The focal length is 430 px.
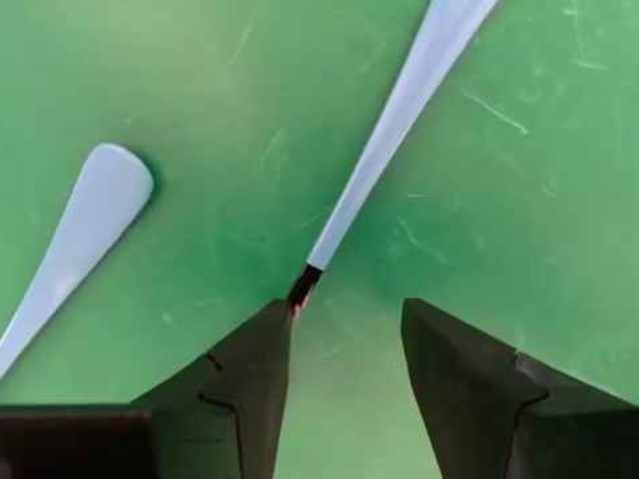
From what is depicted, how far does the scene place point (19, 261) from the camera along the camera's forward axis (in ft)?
0.358

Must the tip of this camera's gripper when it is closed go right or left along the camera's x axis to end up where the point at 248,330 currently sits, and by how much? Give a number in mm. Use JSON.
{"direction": "left", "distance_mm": 20}

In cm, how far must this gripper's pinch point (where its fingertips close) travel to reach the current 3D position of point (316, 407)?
2.8

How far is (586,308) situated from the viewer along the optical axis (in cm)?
11.1

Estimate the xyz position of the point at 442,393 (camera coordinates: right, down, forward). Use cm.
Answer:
(2.3, 2.9, 8.2)

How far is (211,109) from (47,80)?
0.040 metres

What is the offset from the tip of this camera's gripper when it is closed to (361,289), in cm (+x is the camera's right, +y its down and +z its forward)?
(0.4, -0.7, 0.1)

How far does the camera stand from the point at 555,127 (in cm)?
10.2

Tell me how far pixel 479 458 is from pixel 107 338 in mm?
94

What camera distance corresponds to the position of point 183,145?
10.4 cm

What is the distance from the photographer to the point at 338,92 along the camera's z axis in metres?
0.101

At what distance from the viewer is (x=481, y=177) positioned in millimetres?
105

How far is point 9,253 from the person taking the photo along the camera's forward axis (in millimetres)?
109

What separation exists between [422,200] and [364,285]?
26 millimetres

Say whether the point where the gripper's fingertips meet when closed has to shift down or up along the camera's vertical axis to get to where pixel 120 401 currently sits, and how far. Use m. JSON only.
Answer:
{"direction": "down", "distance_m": 0.025}

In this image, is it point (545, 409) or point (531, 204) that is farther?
point (531, 204)

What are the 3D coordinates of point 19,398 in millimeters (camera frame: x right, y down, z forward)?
(-84, 45, 117)

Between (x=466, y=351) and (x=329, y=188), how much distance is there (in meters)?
0.050

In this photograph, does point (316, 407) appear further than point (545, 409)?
Yes

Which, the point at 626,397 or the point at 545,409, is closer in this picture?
the point at 545,409

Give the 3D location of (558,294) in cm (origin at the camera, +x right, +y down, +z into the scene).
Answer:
(6.1, 1.4, 11.1)

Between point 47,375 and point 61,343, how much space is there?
0.011 meters

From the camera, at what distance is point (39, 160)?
4.10 inches

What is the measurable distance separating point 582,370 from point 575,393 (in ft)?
0.208

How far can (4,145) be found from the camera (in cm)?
10.3
